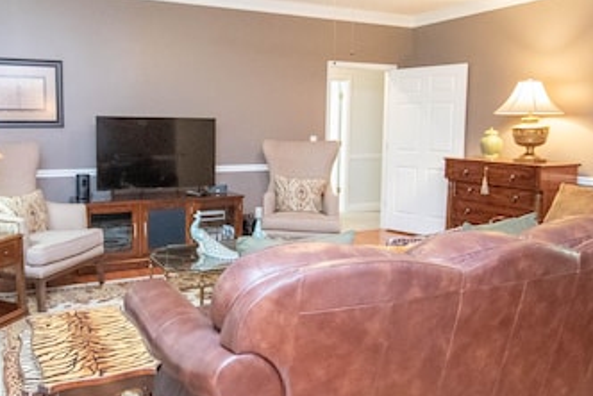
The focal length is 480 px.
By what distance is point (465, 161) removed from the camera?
16.3ft

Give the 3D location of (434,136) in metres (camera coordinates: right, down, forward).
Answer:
(1.49, -0.73, 5.76)

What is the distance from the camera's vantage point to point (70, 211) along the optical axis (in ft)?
11.7

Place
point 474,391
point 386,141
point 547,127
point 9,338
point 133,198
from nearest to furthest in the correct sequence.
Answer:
1. point 474,391
2. point 9,338
3. point 133,198
4. point 547,127
5. point 386,141

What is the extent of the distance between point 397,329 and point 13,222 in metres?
2.69

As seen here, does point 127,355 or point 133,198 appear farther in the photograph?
point 133,198

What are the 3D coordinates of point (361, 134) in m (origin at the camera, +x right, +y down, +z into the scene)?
(0.87, -0.95, 7.17)

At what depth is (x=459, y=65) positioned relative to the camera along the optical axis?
18.1ft

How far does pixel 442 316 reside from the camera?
1520 millimetres

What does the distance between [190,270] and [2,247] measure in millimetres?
1237

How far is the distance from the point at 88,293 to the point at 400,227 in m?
3.82

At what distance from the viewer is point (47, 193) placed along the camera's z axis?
156 inches

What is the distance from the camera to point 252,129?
16.6ft

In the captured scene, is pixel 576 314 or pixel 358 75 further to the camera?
pixel 358 75

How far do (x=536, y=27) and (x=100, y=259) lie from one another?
4480 mm

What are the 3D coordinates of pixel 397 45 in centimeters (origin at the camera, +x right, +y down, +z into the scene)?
(116, -187, 596)

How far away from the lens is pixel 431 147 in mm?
5788

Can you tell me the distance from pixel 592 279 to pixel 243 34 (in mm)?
3850

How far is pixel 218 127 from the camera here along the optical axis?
15.8 feet

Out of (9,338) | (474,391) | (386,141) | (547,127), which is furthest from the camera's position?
(386,141)

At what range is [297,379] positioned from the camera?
132 cm

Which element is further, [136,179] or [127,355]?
[136,179]

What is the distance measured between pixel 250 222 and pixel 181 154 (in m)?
1.02
